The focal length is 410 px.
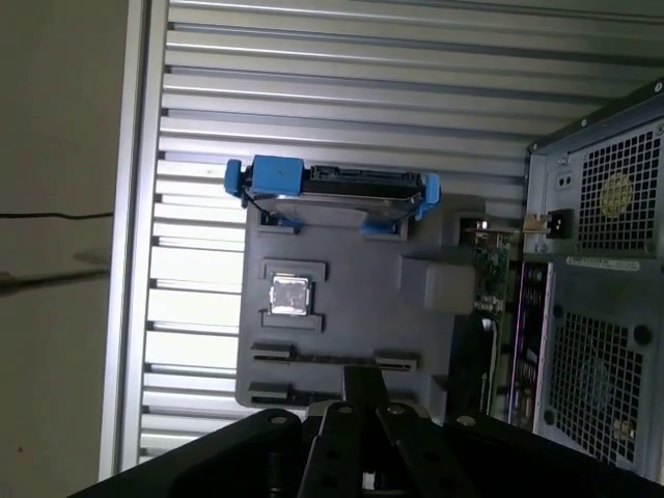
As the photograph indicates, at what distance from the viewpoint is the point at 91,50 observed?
1178 millimetres

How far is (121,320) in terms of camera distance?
37.8 cm

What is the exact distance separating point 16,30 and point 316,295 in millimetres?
1384

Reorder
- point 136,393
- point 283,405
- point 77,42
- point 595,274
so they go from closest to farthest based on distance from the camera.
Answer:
point 595,274 → point 283,405 → point 136,393 → point 77,42

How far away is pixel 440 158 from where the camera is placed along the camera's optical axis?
37.9 centimetres

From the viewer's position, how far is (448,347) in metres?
0.373

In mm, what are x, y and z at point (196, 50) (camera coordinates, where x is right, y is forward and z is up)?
(-126, 376, 188)

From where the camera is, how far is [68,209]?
119.3 cm

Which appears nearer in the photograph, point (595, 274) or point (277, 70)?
point (595, 274)

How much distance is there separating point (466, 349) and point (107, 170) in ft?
3.935

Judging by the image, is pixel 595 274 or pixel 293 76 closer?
pixel 595 274

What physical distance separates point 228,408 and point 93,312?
3.352 ft

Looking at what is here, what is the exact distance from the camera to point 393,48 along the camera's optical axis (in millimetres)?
376

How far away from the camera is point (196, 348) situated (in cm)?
38.0

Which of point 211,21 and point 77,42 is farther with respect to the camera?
point 77,42

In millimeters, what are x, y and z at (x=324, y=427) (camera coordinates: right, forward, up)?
(-2, 101, -43)

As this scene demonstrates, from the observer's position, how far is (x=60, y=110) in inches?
46.62

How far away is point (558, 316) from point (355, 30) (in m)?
0.302

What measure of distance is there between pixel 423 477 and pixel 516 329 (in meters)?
0.341

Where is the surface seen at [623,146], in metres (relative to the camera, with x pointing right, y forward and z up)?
(0.194, 0.270, 0.071)

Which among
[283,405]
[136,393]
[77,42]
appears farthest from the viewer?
[77,42]

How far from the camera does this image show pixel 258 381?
37.3cm

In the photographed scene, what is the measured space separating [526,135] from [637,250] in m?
0.166
